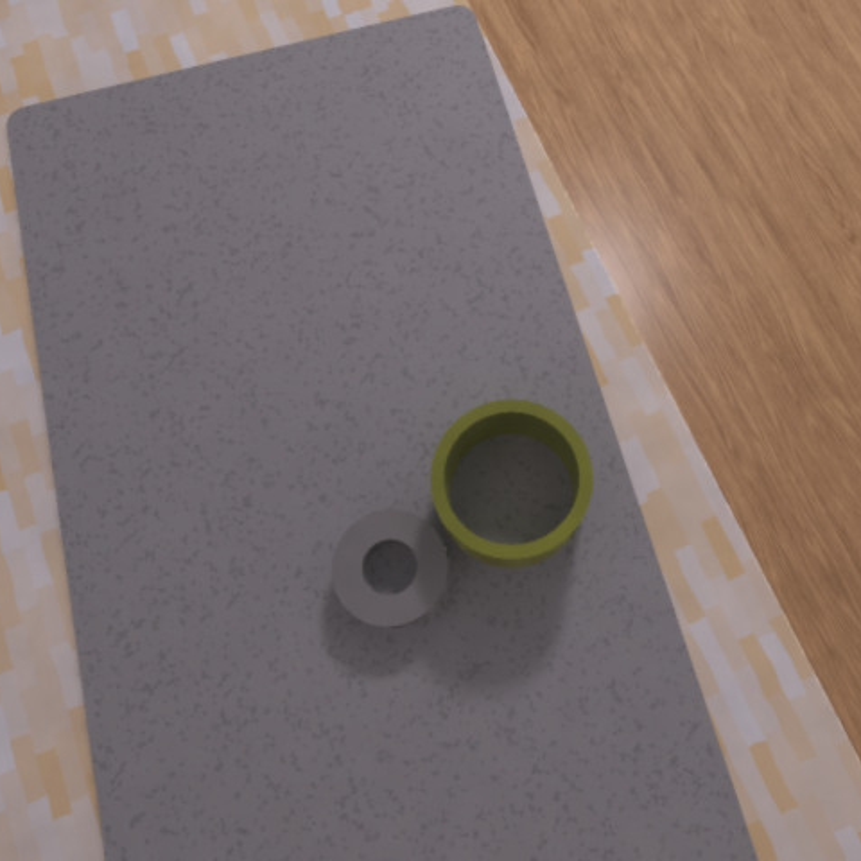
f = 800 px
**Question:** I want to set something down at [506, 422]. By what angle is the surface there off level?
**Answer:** 90 degrees

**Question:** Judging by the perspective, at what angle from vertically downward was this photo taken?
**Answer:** 17 degrees

